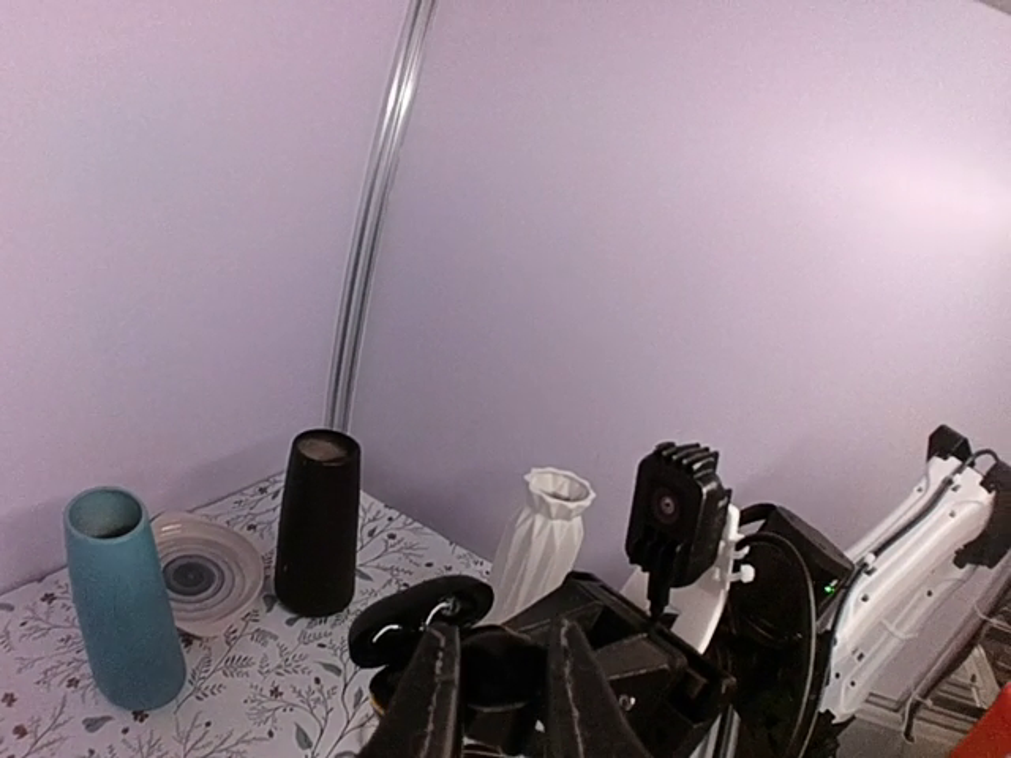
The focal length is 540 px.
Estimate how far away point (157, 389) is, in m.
0.556
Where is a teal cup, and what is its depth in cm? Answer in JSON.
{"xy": [117, 588], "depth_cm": 31.3}
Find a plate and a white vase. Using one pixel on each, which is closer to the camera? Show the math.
Plate: at (212, 567), depth ≈ 56.2 cm
White vase: at (539, 545), depth ≈ 49.8 cm
Compare the depths: 49.8 < 56.2
Closer: white vase
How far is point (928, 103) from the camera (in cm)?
43.1
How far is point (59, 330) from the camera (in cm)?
41.8
